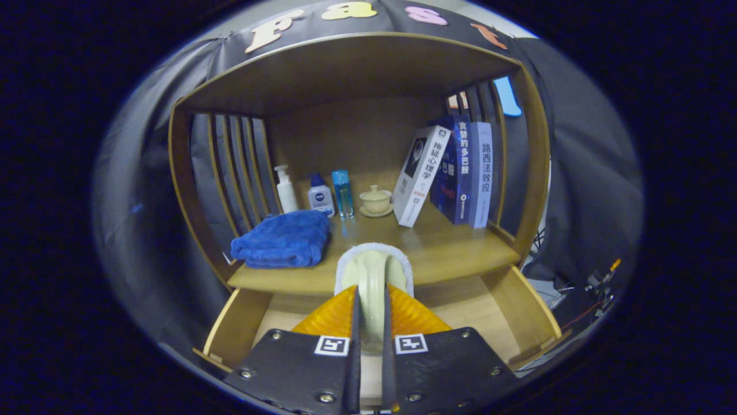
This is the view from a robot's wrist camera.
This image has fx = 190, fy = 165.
Query: At which pixel can you see a folded blue towel, and how far away, in cm? Not visible? Then just say "none".
Result: (282,239), 28.9 centimetres
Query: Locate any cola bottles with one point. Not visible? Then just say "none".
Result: none
Query: Find any bottles. Give the pixel, then the depth in cm. Not visible? Then just say "none".
Result: (319,193), 46.8 centimetres
Query: Find any leaning books and give the pixel. Not visible? Then just say "none".
Result: (449,173)
